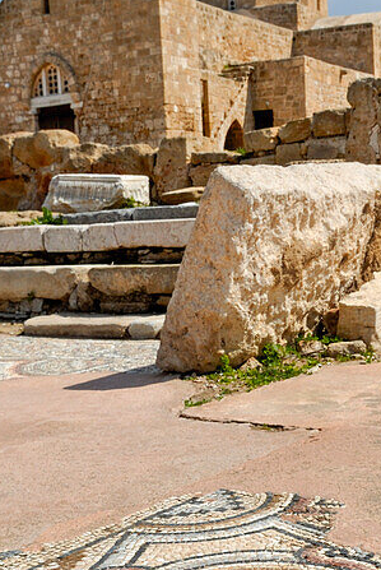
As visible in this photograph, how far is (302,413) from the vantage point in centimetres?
426

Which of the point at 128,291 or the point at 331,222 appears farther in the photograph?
the point at 128,291

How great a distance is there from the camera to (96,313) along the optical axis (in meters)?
9.07

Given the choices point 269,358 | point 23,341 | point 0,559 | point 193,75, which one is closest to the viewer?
point 0,559

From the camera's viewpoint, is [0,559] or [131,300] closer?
[0,559]

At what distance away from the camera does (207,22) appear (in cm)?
2690

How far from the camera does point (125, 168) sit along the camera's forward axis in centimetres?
1402

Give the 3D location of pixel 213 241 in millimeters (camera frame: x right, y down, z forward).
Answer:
(135, -241, 5304)

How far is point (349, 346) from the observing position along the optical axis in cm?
575

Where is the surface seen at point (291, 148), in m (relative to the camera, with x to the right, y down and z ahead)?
(1.35, -1.79, 12.39)

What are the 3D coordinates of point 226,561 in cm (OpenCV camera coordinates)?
(10, 76, 245)

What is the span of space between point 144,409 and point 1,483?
128cm

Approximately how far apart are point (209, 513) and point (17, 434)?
1.65m

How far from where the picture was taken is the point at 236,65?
27.3 meters

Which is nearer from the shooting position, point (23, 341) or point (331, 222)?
point (331, 222)

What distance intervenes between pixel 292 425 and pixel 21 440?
1.23 m

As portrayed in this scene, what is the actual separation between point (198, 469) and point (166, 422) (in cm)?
88

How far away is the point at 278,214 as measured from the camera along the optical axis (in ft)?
18.1

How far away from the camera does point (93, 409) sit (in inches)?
186

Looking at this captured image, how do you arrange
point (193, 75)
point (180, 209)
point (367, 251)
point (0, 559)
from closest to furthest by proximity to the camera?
point (0, 559) < point (367, 251) < point (180, 209) < point (193, 75)

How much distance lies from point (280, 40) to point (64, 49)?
325 inches

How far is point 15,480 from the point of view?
11.4 feet

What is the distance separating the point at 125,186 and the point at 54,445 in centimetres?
849
